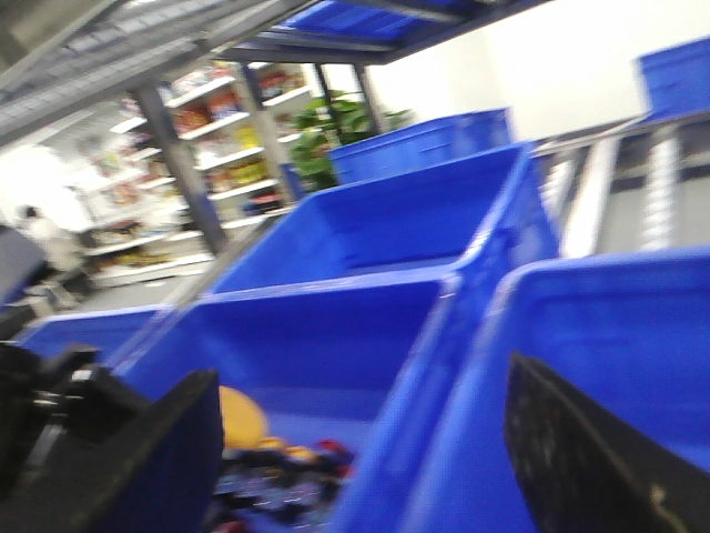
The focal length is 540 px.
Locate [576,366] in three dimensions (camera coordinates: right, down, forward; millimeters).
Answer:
(197, 101, 496)

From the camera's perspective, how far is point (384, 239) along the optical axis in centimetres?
93.3

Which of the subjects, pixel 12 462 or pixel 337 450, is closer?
pixel 12 462

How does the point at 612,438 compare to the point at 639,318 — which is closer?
the point at 612,438

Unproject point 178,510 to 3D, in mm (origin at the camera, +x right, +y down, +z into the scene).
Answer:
(-31, 43, 93)

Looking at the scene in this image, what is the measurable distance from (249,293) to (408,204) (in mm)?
315

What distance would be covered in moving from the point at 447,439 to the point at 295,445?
1.023ft

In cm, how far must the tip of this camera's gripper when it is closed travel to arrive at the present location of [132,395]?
21.1

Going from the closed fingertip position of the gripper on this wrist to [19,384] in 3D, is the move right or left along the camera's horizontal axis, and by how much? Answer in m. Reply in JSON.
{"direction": "left", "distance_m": 0.161}

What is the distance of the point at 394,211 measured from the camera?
891mm

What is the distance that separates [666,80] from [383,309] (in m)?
0.994

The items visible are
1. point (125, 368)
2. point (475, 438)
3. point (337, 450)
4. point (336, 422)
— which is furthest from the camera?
point (125, 368)

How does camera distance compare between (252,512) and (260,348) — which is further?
(260,348)

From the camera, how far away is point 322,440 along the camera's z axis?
1.866ft

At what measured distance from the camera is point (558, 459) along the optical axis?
92 mm

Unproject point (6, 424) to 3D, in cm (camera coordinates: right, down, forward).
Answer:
(-15.9, 7.6, 24.7)

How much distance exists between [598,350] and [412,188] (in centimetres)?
43.6

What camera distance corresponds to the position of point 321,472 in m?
0.548

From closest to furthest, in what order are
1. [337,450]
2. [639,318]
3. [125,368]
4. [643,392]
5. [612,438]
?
[612,438], [639,318], [643,392], [337,450], [125,368]

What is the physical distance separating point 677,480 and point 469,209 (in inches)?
30.23

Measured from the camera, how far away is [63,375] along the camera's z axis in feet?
0.902

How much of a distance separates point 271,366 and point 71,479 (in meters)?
0.679

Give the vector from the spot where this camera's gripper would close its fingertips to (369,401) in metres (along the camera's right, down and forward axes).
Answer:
(0.012, 0.135, 0.505)

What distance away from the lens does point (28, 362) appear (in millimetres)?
273

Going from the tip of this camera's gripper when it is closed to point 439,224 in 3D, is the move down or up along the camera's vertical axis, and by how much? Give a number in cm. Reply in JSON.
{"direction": "up", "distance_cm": 8.0}

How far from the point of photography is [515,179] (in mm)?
642

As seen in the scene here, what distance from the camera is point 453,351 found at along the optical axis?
454 millimetres
